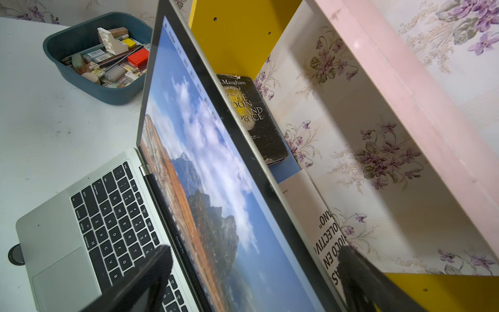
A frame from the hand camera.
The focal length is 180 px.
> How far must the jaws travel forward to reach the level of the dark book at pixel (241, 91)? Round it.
14 in
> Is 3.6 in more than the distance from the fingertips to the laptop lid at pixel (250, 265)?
yes
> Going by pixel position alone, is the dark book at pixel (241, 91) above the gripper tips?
yes
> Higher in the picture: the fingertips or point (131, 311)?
the fingertips
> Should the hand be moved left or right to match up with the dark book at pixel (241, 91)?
left
